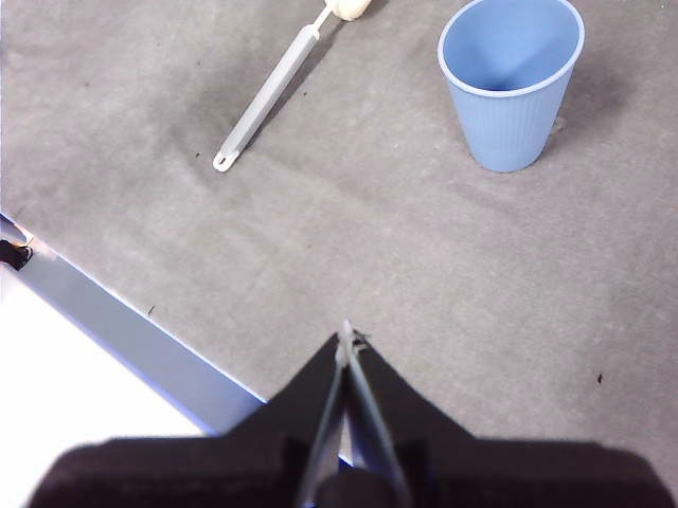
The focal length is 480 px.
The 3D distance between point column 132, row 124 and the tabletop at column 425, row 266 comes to 35.5 cm.
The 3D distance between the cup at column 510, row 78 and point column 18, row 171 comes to 51.9 cm.
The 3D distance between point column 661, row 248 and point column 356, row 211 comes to 22.0 cm.
